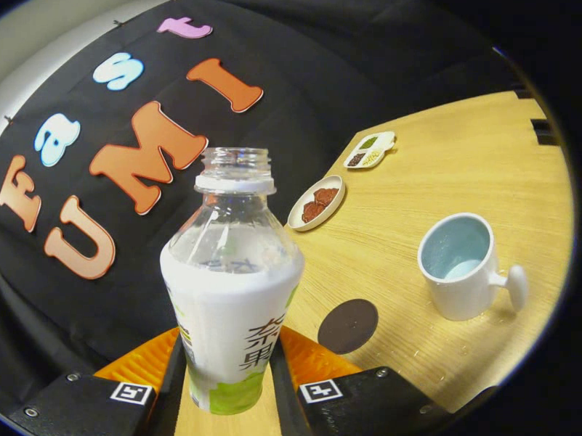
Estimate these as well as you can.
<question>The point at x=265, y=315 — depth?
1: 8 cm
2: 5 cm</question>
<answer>1</answer>
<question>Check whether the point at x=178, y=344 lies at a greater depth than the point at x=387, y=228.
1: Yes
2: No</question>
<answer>2</answer>
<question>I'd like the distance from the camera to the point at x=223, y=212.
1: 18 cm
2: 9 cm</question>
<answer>2</answer>
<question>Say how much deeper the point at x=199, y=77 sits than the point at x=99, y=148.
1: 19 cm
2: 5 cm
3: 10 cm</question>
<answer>3</answer>
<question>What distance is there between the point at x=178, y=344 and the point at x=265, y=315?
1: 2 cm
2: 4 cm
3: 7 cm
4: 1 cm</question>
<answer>3</answer>
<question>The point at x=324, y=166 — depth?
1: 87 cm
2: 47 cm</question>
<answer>1</answer>
